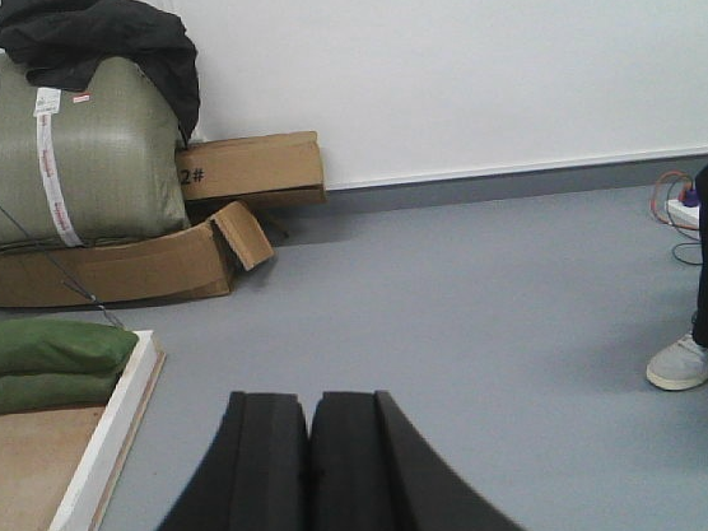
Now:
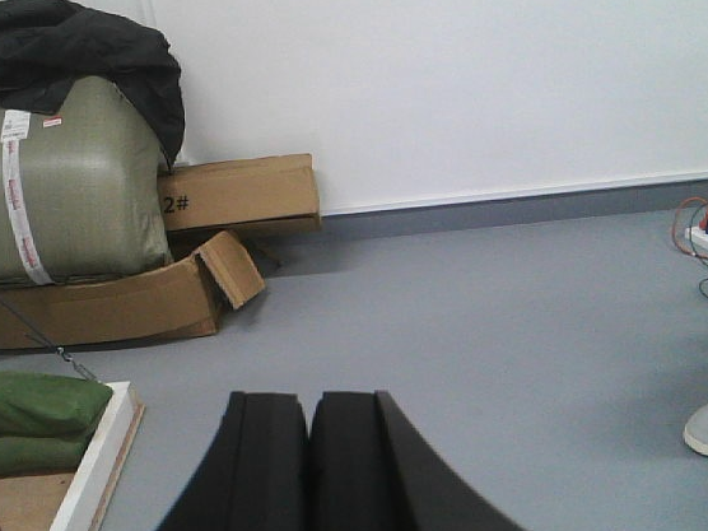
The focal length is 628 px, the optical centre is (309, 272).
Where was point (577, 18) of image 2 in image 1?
[564, 4]
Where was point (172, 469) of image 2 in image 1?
[191, 404]
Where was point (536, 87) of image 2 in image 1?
[526, 68]
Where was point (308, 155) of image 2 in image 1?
[314, 133]
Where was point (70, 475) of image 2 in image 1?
[102, 408]
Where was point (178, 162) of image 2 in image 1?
[194, 139]
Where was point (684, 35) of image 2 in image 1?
[664, 19]
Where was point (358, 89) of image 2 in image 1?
[360, 71]
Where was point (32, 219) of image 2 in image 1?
[64, 186]
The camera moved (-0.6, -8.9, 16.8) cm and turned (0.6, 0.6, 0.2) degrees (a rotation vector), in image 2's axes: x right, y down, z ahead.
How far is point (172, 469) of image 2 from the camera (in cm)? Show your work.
Match in image 1: (191, 404)
Lens distortion: small
With the camera's turn undone = (191, 404) rotated by (-0.6, -0.6, -0.2) degrees = (184, 412)
Shift in y = 412 − 469 = -57 px
Pixels from centre = 412 − 272 = 140 px
Depth = (focal length × move down − pixels from centre × move ahead) / shift = (628 × (-8.9) − 140 × 16.8) / (-57) = (-5589.2 − 2352) / (-57) = -7941.2 / (-57) = 139.3 cm
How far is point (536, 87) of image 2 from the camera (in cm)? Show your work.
Match in image 1: (526, 68)
Lens distortion: small
With the camera's turn undone = (526, 68) rotated by (-0.6, -0.6, -0.2) degrees = (517, 75)
Shift in x = 517 − 536 = -19 px
Pixels from centre = 517 − 309 = 208 px
Depth = (focal length × move right − pixels from centre × move ahead) / shift = (628 × (-0.6) − 208 × 16.8) / (-19) = (-376.8 − 3494.4) / (-19) = -3871.2 / (-19) = 203.7 cm
